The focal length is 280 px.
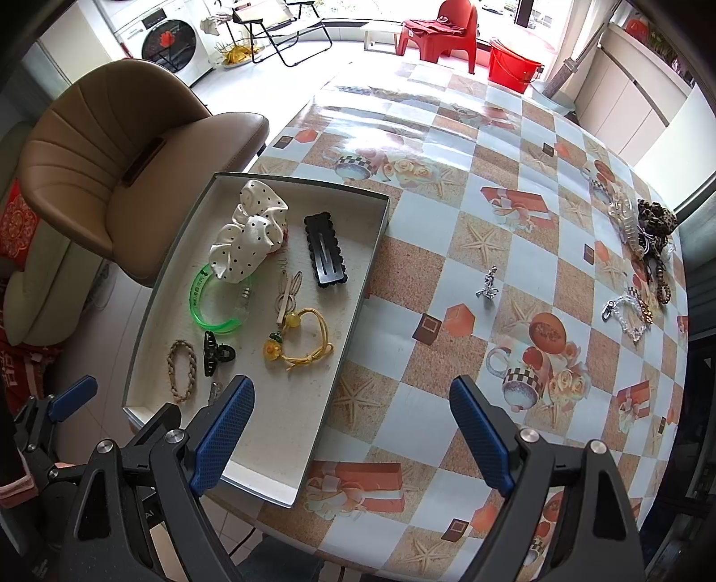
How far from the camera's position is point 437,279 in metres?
0.255

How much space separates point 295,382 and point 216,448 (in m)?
0.162

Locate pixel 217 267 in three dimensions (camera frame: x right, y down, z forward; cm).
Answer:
(-12.8, -3.7, 24.1)

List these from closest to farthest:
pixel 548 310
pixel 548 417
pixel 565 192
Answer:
pixel 548 417 → pixel 548 310 → pixel 565 192

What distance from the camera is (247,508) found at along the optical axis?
20.4 centimetres

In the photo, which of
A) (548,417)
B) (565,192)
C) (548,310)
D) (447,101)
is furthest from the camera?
(447,101)

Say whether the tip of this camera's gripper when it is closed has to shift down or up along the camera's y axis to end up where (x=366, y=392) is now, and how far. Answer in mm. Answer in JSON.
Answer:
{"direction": "down", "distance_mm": 40}

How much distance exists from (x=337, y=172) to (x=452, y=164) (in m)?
0.142

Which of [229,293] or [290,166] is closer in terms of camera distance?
[229,293]

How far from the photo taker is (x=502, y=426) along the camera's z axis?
7.3 centimetres

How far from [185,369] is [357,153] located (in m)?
0.317

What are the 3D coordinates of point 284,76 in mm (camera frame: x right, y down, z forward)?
(-417, -1447, 1256)

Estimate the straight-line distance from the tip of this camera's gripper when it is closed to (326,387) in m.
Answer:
0.112

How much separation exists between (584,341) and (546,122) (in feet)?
1.208

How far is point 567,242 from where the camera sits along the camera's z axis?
255 millimetres

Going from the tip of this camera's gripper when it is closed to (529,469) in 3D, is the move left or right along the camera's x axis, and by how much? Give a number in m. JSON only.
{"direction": "right", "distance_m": 0.048}

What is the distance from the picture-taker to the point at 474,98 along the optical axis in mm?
321

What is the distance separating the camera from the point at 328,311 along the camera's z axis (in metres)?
0.251

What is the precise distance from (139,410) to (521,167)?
1.837 feet

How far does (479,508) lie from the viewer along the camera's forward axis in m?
0.192

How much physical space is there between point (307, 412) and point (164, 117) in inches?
33.30

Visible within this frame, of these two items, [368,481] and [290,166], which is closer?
[368,481]

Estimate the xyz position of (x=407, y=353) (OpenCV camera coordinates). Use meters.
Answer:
(0.050, 0.043, 0.240)

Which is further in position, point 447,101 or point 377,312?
point 447,101

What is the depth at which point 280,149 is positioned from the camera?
317mm

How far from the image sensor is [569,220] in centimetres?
26.2

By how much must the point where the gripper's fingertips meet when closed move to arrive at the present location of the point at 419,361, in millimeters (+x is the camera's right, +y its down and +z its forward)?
(60, 13, 108)
